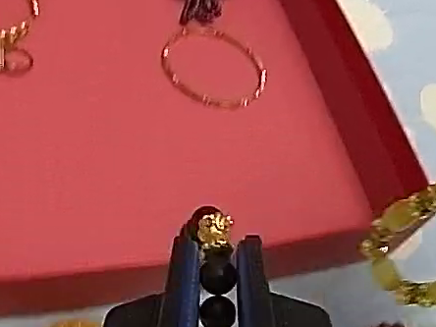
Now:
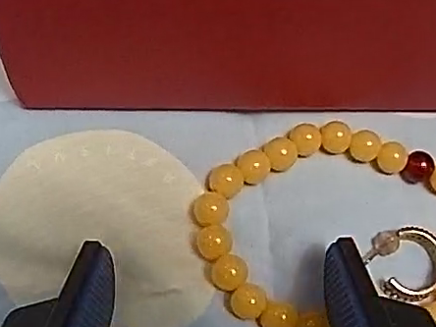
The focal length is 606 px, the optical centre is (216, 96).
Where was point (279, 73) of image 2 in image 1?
[38, 303]
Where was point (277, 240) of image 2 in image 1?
out of view
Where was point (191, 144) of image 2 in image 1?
out of view
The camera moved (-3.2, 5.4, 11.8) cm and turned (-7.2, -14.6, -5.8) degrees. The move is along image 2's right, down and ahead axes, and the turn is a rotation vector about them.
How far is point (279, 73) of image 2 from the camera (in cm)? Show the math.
Same point in image 1: (38, 303)
Lens distortion: too large to triangulate
Estimated depth ≈ 12.9 cm
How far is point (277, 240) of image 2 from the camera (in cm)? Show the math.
Same point in image 1: out of view, so can't triangulate
Estimated depth ≈ 13.1 cm
